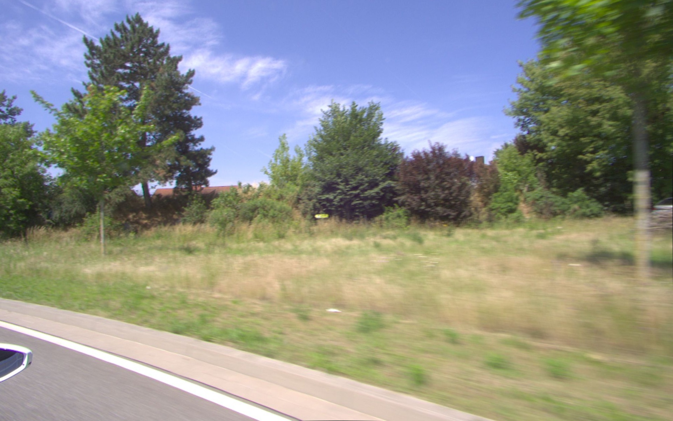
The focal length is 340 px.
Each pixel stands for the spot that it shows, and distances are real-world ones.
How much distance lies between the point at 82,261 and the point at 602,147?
2574 cm

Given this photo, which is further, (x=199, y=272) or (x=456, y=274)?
(x=199, y=272)

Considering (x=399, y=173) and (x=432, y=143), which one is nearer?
(x=432, y=143)

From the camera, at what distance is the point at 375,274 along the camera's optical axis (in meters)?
6.25

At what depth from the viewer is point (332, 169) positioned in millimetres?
20636

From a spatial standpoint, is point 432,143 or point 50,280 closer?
point 50,280

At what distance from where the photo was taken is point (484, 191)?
79.6 feet

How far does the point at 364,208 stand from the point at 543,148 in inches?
626

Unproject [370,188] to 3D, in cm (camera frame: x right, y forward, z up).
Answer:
(206, 2098, 168)

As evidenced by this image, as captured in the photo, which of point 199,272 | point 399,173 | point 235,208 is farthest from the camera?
point 399,173

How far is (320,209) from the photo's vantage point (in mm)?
21644

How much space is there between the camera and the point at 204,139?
2278 cm

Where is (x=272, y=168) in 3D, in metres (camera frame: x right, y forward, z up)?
(-4.57, 24.60, 3.33)

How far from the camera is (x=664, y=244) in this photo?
9000 millimetres

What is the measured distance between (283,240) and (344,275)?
1065 cm

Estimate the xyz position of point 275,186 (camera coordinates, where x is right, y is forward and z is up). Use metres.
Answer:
(-4.22, 23.49, 2.01)

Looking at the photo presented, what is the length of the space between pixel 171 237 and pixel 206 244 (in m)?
4.04

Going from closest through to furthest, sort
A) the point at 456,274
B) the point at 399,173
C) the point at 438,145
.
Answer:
the point at 456,274
the point at 438,145
the point at 399,173

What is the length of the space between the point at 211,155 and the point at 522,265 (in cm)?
2061

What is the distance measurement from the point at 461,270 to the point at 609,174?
20790 mm

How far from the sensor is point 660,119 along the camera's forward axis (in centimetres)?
1937

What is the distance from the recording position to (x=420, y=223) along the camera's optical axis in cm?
2007

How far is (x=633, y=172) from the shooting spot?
18281mm
